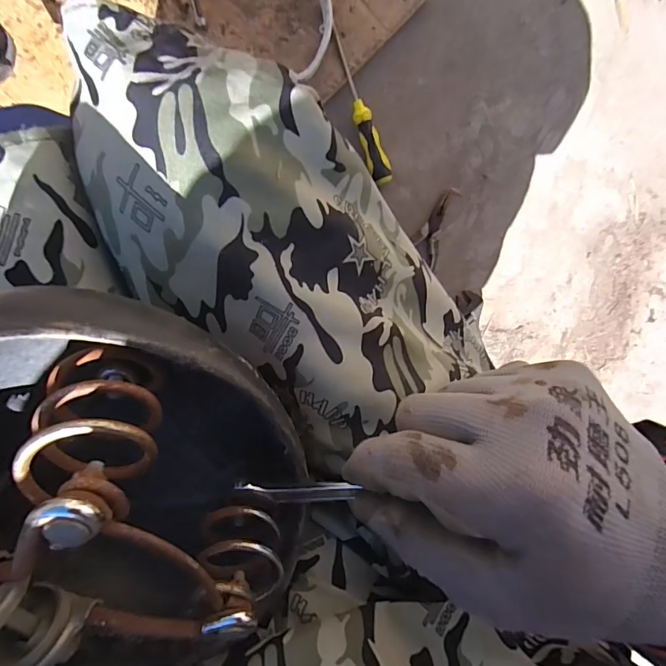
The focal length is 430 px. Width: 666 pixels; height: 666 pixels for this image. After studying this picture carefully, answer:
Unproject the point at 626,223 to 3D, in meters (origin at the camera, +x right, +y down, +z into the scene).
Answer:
(0.481, -0.180, 0.704)

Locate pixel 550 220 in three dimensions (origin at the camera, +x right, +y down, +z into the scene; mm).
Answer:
(350, -182, 694)

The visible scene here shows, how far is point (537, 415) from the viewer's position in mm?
145

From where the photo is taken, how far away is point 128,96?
7.30 inches

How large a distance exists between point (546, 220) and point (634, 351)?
0.893 ft

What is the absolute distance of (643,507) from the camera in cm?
14.1

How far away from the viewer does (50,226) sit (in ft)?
0.655

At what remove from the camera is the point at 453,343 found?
0.976ft

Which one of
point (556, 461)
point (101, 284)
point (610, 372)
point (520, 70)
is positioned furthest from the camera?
point (610, 372)

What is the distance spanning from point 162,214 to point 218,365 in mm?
76

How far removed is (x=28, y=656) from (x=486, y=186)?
0.718 metres

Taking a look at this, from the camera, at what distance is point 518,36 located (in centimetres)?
64.8

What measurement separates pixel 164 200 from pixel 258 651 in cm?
20.6

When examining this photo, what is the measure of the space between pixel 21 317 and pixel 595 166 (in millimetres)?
803

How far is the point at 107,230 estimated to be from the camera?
0.681 feet

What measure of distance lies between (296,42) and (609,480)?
66.2 cm

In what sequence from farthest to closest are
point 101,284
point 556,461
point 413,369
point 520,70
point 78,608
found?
point 520,70, point 413,369, point 101,284, point 78,608, point 556,461

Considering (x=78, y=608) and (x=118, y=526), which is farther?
(x=78, y=608)

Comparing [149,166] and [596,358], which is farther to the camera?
[596,358]

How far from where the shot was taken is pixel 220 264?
197 millimetres

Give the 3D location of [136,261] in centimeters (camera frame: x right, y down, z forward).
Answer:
(-9.5, -3.4, 20.8)

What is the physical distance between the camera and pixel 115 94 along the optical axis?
18.7cm
